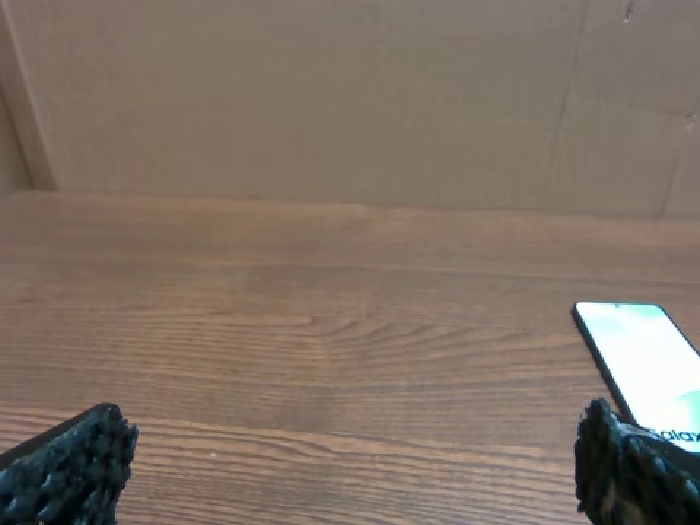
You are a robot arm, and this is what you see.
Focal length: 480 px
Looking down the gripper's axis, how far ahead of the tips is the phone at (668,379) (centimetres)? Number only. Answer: 19.3
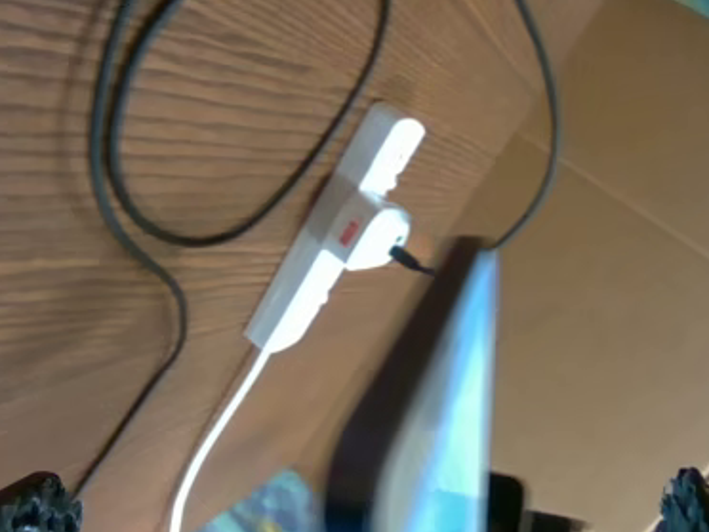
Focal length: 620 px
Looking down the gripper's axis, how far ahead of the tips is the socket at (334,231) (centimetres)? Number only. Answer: 32.6
